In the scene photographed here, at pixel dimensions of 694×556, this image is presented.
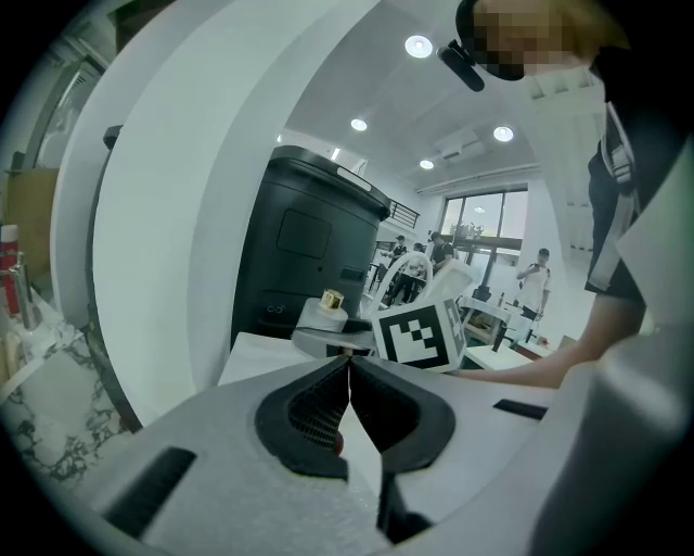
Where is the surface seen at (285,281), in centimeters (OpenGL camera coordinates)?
(-19.4, -2.0, -49.8)

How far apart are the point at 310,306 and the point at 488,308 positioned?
6.869 ft

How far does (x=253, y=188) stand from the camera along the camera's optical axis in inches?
12.36

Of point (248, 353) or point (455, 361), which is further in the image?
point (248, 353)

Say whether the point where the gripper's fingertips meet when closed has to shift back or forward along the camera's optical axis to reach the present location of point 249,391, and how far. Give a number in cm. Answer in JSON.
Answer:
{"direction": "back", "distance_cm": 5.2}

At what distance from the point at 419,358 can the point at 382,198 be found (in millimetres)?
552

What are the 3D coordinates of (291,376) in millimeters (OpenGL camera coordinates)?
(-29, -52, -74)

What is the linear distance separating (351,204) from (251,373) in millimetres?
573

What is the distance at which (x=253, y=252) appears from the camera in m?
0.437

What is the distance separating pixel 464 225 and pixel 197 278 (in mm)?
6643

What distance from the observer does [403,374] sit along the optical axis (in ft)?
0.245

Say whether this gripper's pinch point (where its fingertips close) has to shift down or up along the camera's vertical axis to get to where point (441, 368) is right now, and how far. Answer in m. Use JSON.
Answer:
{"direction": "down", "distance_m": 0.024}

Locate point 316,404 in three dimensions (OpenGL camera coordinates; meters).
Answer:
(-0.015, -0.062, -0.066)

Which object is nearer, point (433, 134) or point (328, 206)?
point (328, 206)

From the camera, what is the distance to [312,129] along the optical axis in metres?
4.165

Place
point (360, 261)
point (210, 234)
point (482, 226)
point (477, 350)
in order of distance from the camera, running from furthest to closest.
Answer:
point (482, 226) > point (477, 350) > point (360, 261) > point (210, 234)

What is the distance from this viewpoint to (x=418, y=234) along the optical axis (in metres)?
6.418

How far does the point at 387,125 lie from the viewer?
368.8 cm

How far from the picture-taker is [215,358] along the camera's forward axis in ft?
0.925

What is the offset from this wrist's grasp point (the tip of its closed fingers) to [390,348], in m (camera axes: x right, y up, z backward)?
(0.030, -0.011, -0.025)

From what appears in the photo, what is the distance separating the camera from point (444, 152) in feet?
12.777

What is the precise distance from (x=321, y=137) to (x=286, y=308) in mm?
6171

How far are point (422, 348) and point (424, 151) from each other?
6.287 metres

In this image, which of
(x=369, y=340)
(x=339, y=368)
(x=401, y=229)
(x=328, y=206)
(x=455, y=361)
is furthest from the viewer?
(x=401, y=229)

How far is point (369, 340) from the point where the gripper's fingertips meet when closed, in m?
0.067

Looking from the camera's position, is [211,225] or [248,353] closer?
[211,225]

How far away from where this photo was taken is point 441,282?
696 mm
